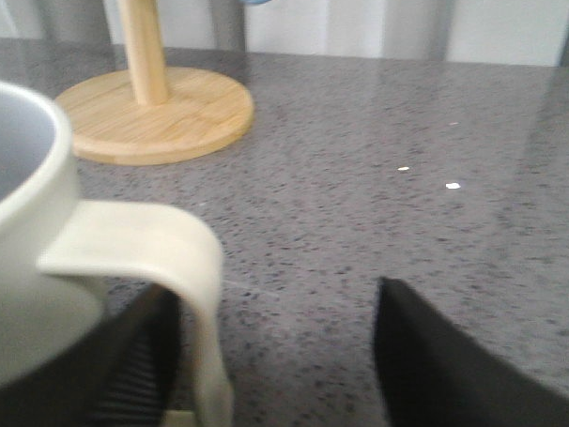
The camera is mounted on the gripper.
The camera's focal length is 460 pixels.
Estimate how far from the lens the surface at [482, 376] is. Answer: 7.4 cm.
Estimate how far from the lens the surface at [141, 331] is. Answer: 8.5 cm.
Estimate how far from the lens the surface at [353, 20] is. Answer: 40.3 cm.
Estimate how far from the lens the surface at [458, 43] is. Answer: 40.8 cm.
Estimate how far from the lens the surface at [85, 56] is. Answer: 40.6 cm.
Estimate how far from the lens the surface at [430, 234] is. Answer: 21.7 cm.
